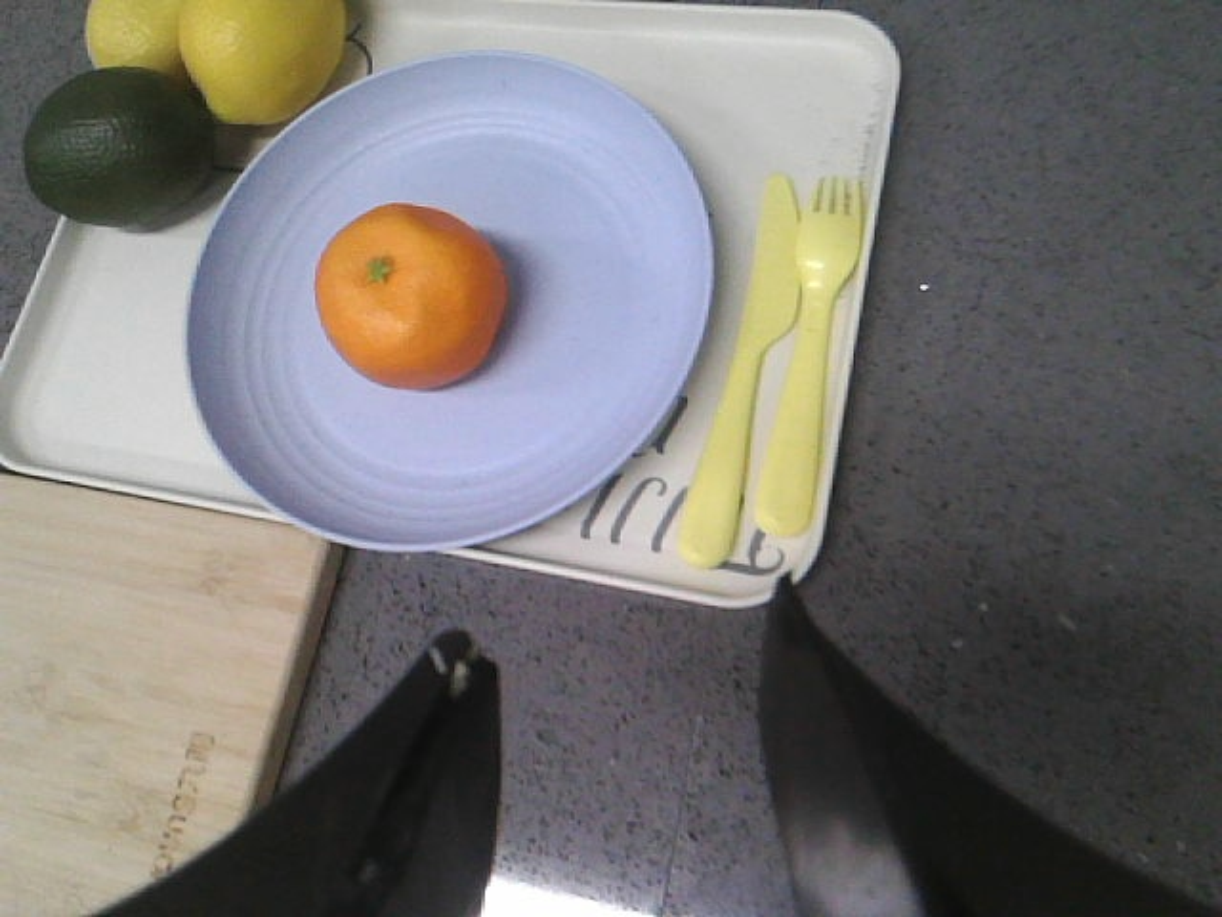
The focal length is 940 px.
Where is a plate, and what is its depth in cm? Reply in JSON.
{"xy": [524, 144], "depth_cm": 43.2}
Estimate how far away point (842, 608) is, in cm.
34.6
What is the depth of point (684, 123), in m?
0.421
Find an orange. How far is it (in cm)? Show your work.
Pixel: (409, 281)
Edges: (319, 260), (496, 331)
Apparent size = √((496 - 319)² + (331 - 260)²) = 191 px
True size ≈ 7.3 cm
Distance from the camera = focal length × true size / apparent size = 940 × 7.3 / 191 = 35.9 cm
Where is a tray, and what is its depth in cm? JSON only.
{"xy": [760, 90], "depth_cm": 42.0}
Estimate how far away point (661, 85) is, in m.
0.430
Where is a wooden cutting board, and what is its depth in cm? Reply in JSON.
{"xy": [159, 621], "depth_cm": 38.2}
